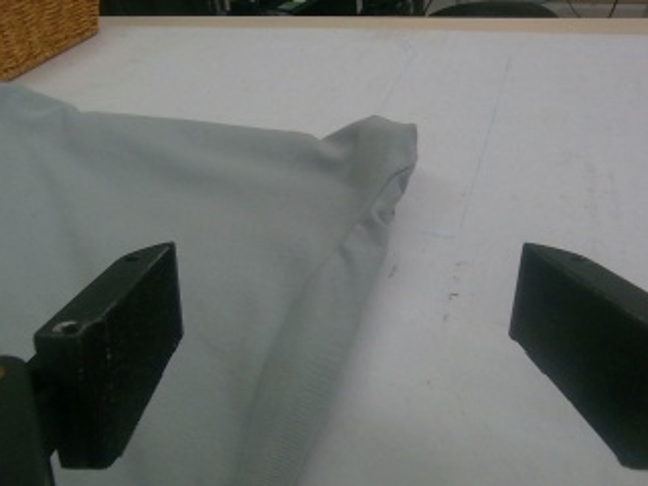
Query: For the log: distance between the surface at (284, 173) and the surface at (337, 397)? (Unit: centimetres) Tell me briefly.
Result: Around 14.3 centimeters, point to point.
Query: For the log: distance between the surface at (414, 292) and the surface at (414, 341)? (Unit: centimetres) Tell me briefly.
Result: Around 2.4 centimeters, point to point.
Query: For the log: distance between the surface at (610, 150) and the surface at (458, 389)? (Unit: centimetres) Tell me briefly.
Result: Around 16.9 centimeters, point to point.
Query: Is the surface at (414, 341) less than 40 centimeters away from where the picture was taken? Write 1 for yes and 0 for no.
Result: 1
Query: Does the surface at (414, 292) sit beyond the 30 centimeters mark from the camera? Write 1 for yes and 0 for no.
Result: 0
